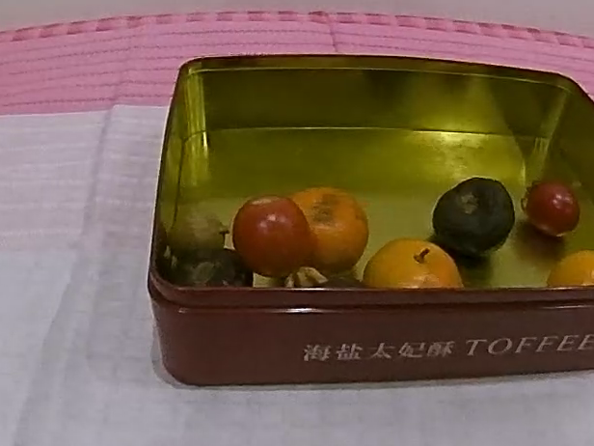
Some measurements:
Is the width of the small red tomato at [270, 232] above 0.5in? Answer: yes
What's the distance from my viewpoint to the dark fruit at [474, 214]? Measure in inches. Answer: 9.6in
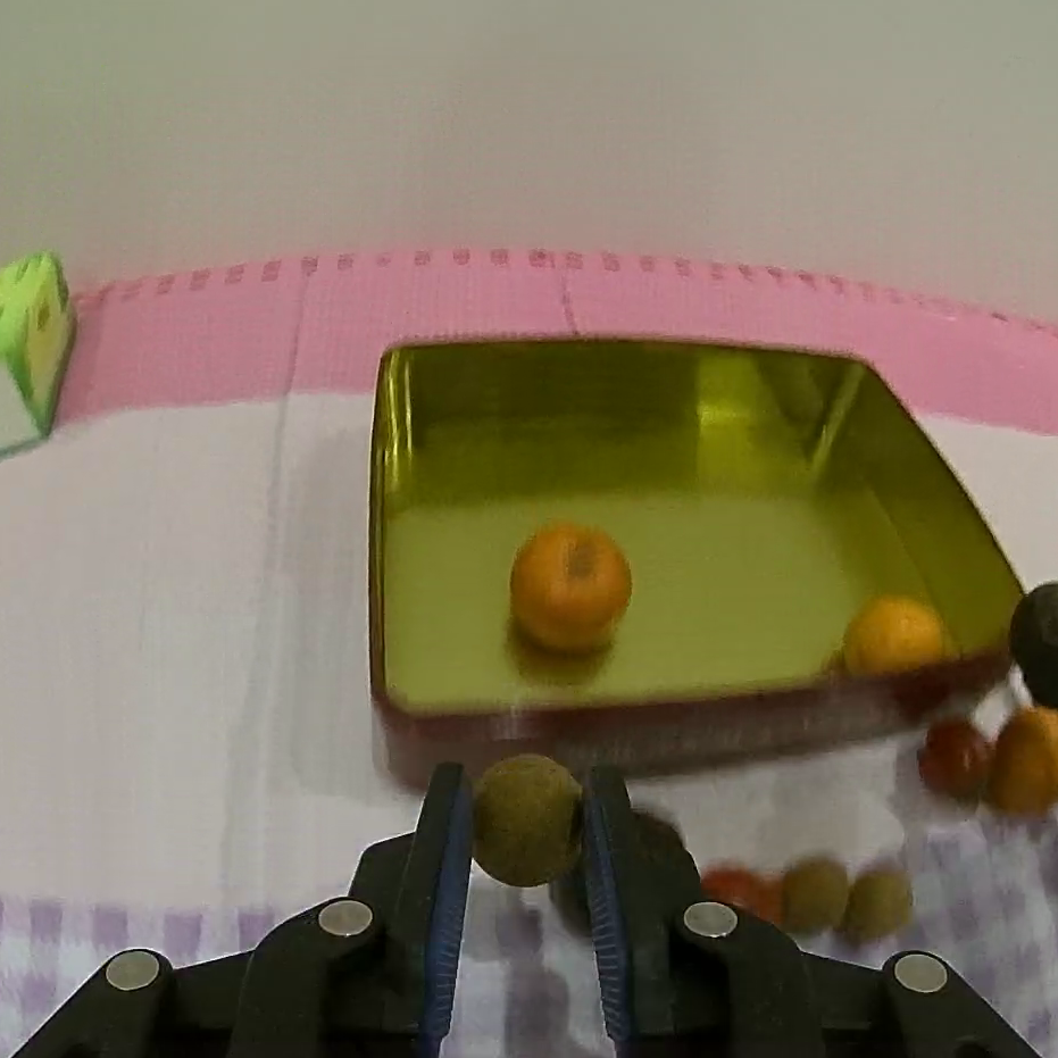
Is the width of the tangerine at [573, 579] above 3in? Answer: no
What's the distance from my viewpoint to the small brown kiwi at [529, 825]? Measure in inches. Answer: 4.7in
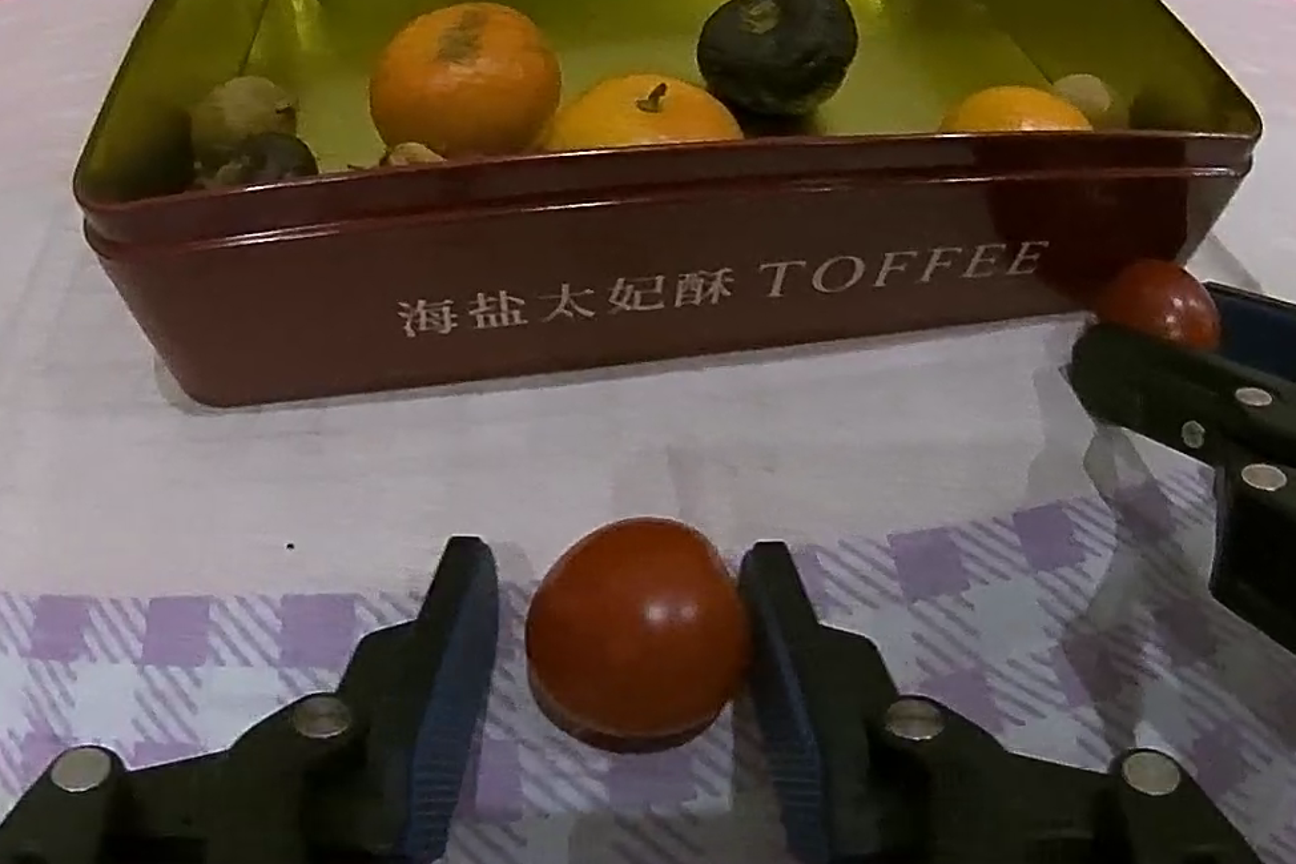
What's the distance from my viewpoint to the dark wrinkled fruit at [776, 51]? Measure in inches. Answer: 6.9in
